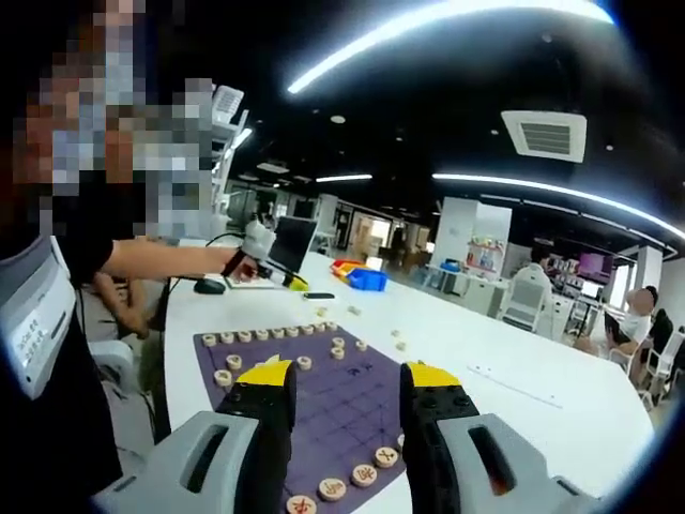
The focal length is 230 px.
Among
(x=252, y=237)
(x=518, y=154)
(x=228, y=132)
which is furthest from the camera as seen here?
(x=518, y=154)

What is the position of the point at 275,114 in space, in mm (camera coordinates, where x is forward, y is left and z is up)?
(2993, 1174, 2357)

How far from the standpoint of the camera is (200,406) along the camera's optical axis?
0.200 metres

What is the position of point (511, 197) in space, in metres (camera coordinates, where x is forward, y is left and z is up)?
(4.028, -3.736, 1.395)

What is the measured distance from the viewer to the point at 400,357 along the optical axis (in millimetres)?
474

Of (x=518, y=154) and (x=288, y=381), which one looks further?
(x=518, y=154)

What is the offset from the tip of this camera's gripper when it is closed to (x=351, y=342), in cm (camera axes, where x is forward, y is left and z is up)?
(38.0, 0.2, -14.2)

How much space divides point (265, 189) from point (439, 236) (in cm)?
466.7

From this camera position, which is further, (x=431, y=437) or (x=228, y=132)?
(x=228, y=132)

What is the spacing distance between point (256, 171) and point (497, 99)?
5.474 meters

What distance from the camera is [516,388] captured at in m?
0.345

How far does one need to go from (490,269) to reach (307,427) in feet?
13.073

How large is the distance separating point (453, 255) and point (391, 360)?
17.089 feet

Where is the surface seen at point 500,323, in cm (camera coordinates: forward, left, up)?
(84.1, -70.9, -30.4)

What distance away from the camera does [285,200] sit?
220.16 inches

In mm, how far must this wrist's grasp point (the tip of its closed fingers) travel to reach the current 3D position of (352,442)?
200

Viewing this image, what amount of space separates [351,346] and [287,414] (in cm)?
44.0

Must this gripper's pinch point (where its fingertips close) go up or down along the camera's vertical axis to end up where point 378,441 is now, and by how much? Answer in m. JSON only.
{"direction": "down", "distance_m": 0.185}

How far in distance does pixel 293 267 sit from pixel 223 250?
1.315 ft

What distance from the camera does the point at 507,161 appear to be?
249.7 cm

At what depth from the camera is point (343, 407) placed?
28.4 centimetres

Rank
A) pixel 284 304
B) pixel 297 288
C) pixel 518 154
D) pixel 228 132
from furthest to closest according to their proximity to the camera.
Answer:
pixel 518 154
pixel 228 132
pixel 284 304
pixel 297 288

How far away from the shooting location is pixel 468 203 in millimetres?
4925

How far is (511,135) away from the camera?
171.6 cm

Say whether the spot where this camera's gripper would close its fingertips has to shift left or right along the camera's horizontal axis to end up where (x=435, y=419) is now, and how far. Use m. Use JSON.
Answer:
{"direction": "right", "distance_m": 0.018}

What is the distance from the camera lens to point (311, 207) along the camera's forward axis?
18.547 ft

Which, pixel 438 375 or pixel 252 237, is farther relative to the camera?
pixel 252 237
